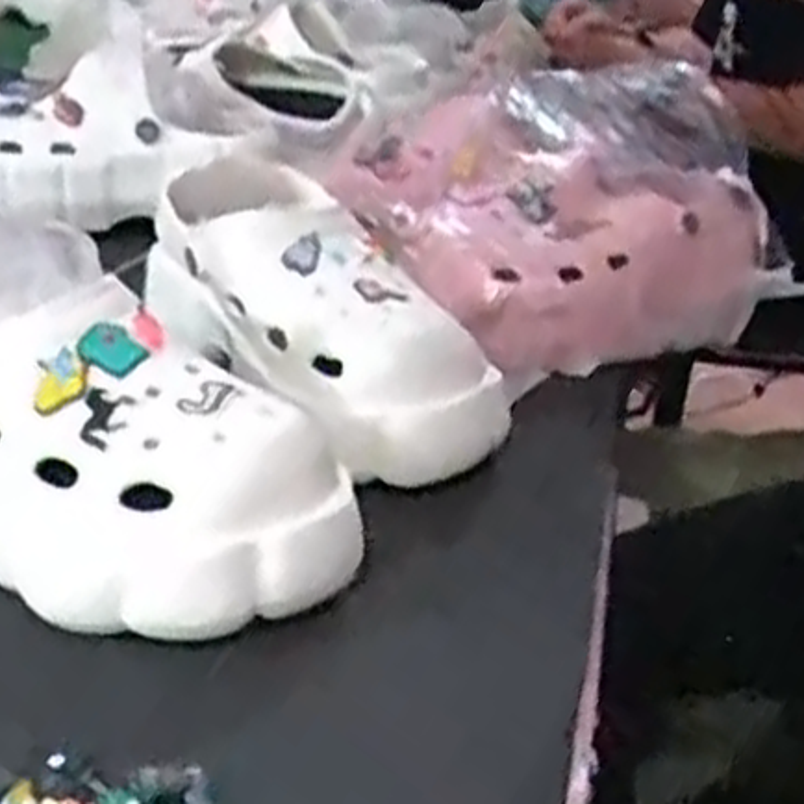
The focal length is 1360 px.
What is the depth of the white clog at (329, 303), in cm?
71.2
